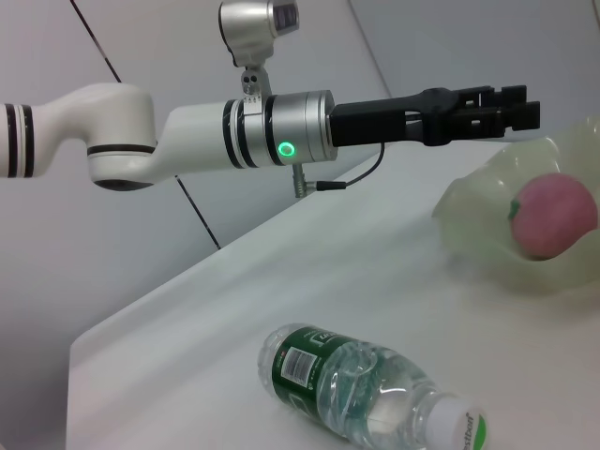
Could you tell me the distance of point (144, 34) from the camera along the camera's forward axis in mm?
789

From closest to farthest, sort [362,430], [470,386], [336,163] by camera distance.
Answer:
[362,430] < [470,386] < [336,163]

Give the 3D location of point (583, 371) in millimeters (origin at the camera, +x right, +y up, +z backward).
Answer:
(164, -86, -339)

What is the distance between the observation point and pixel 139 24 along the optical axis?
30.87 inches

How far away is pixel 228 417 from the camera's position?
0.460 m

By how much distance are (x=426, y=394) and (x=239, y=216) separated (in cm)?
61.1

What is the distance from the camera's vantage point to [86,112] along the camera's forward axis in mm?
465

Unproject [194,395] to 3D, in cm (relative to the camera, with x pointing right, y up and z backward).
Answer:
(-10.0, -15.2, -51.3)

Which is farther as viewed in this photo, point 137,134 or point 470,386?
point 137,134

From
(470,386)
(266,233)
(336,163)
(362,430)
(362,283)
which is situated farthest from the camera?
(336,163)

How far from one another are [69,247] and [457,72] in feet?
1.900

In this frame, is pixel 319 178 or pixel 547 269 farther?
pixel 319 178

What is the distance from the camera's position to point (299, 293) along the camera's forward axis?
0.598 m

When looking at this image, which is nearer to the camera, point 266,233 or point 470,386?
point 470,386

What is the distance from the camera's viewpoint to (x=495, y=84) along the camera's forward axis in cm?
67.0

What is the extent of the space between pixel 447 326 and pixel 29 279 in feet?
2.026

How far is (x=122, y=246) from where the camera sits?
84.0 centimetres

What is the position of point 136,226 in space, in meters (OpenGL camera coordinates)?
(-0.251, 0.000, -0.841)

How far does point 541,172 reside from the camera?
1.736ft

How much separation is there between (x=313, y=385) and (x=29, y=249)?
1.932 ft

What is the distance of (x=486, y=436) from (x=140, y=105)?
1.196ft

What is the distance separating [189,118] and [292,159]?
88 mm

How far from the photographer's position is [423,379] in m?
0.334
